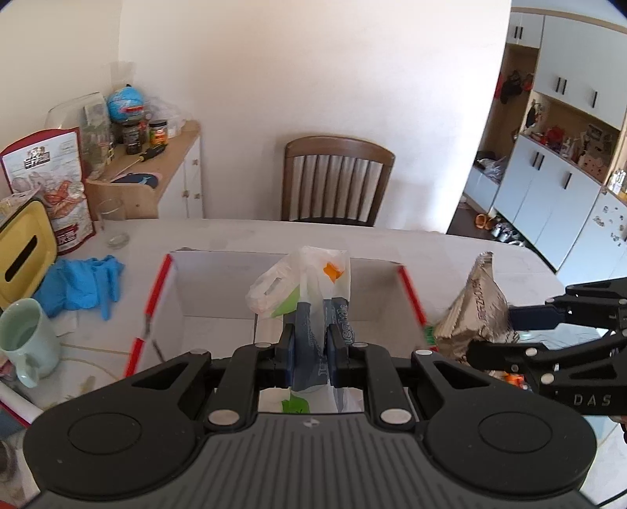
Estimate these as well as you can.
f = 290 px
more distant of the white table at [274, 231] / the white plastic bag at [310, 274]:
the white table
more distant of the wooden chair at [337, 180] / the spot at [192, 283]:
the wooden chair at [337, 180]
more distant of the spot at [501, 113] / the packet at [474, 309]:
the spot at [501, 113]
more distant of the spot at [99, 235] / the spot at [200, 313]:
the spot at [99, 235]
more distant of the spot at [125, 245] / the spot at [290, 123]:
the spot at [290, 123]
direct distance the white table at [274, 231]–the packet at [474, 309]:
44 cm
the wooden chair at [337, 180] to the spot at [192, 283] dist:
96 cm
